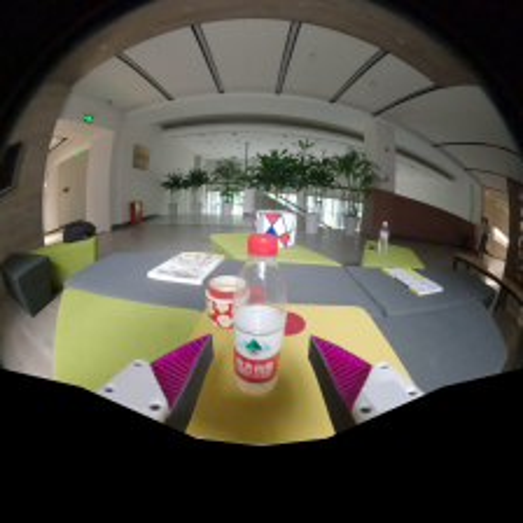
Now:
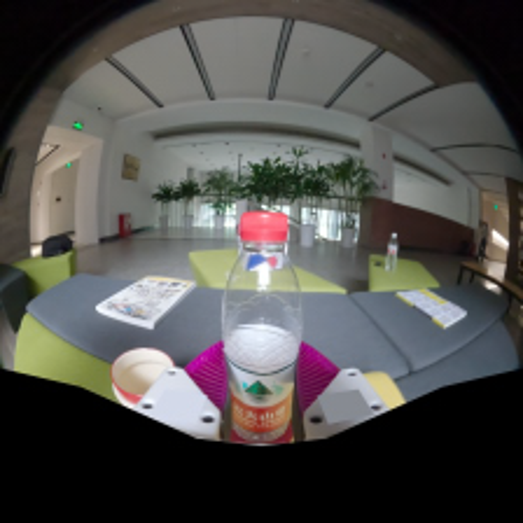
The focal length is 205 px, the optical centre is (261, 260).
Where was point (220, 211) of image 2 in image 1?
[229, 199]
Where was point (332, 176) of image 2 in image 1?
[337, 167]
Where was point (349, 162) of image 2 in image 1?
[352, 155]
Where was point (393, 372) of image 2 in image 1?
[369, 312]
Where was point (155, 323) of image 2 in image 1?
[202, 280]
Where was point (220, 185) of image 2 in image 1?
[229, 174]
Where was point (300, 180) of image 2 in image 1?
[305, 171]
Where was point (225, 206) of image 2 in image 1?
[233, 194]
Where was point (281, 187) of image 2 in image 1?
[288, 178]
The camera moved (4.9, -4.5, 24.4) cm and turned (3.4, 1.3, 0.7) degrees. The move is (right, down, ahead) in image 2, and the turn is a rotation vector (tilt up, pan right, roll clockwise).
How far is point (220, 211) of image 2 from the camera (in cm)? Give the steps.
In image 1: (229, 199)
Lens distortion: small
With the camera's turn undone = (229, 199) rotated by (-3.4, -1.3, -0.7) degrees = (224, 212)
Shift in x = 224 - 220 = 4 px, too small to triangulate
Depth ≈ 593.0 cm
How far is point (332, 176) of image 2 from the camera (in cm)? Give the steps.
In image 1: (337, 167)
Lens distortion: too large to triangulate
Depth ≈ 370.4 cm
